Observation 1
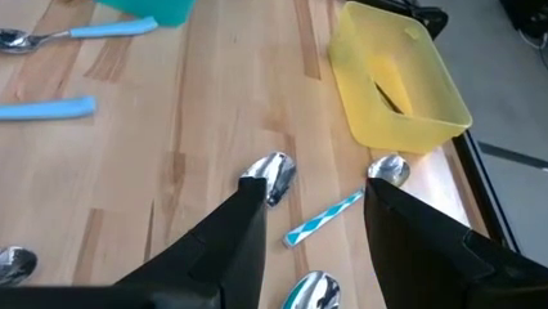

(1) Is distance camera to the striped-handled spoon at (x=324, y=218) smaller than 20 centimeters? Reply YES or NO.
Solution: NO
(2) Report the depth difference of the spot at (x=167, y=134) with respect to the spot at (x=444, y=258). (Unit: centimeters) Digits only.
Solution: 31.0
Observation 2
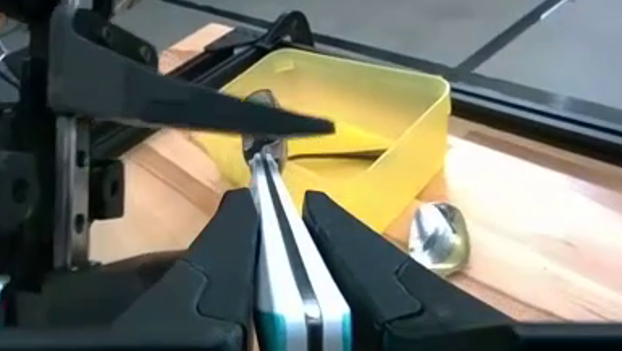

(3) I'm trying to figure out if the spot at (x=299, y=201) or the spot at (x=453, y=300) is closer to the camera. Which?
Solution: spot at (x=453, y=300)
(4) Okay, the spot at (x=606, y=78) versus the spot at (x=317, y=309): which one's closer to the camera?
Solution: spot at (x=317, y=309)
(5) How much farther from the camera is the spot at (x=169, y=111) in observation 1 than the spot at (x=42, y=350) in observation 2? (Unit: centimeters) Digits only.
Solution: 36.1
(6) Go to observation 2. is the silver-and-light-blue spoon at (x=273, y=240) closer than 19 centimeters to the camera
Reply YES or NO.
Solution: YES
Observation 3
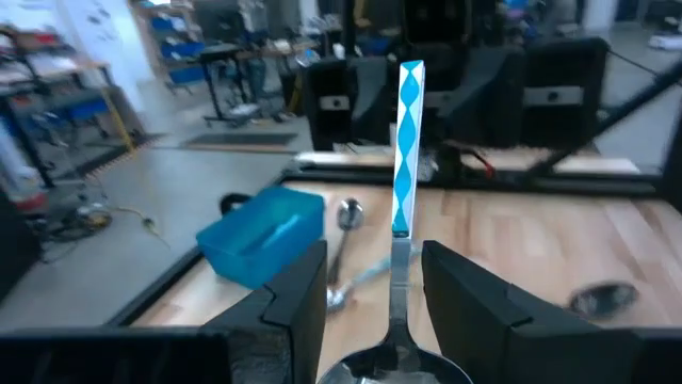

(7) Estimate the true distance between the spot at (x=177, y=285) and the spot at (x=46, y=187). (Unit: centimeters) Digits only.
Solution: 325.6
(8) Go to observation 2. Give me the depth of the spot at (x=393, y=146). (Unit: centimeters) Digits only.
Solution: 34.9
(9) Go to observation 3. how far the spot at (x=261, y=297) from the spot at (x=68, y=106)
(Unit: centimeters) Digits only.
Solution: 459.4
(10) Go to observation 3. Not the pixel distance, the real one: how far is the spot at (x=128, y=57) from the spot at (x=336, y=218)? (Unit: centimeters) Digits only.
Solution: 514.4
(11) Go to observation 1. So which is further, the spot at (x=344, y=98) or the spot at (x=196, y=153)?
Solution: spot at (x=344, y=98)
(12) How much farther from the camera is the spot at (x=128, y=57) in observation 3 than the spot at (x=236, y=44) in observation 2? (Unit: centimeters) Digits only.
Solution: 387.2
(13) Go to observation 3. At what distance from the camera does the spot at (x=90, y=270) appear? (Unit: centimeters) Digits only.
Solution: 203.5
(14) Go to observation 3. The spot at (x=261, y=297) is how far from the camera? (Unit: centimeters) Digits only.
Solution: 6.8
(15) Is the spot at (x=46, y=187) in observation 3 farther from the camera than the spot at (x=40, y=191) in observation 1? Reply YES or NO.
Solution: YES
